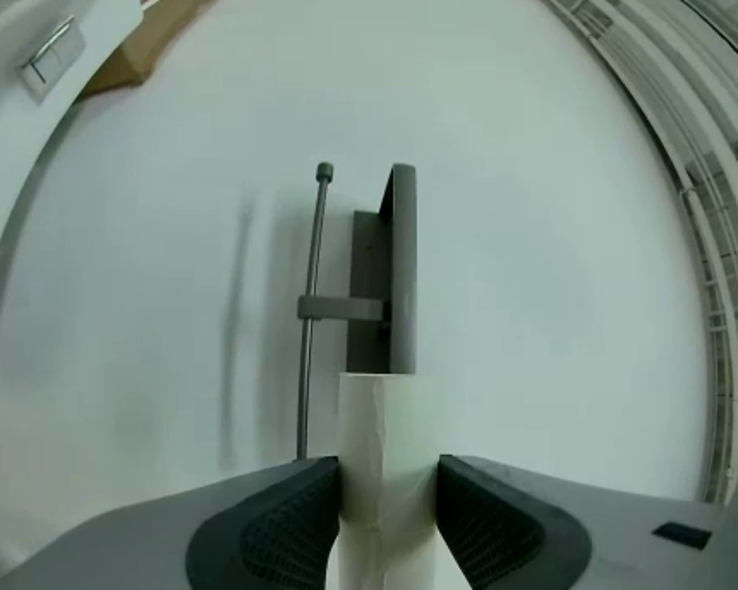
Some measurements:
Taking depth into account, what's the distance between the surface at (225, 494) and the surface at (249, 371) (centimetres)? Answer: 21.8 centimetres
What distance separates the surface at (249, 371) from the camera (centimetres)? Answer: 26.2 centimetres
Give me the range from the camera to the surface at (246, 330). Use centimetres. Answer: 27.3 centimetres
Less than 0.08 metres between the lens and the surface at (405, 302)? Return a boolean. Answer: false
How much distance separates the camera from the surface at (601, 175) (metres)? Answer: 0.527 metres
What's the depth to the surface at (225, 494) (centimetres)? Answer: 6.2 centimetres
